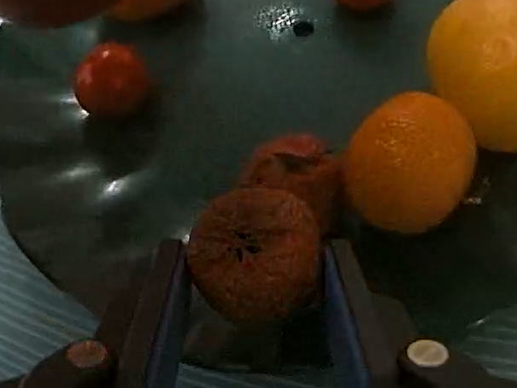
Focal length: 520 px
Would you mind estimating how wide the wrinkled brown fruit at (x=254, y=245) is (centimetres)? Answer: 2.8 centimetres
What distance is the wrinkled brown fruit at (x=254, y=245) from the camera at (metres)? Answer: 0.106 metres
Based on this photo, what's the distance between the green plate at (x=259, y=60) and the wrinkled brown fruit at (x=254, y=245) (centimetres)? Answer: 9.7 centimetres
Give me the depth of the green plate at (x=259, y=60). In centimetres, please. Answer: 19.1 centimetres
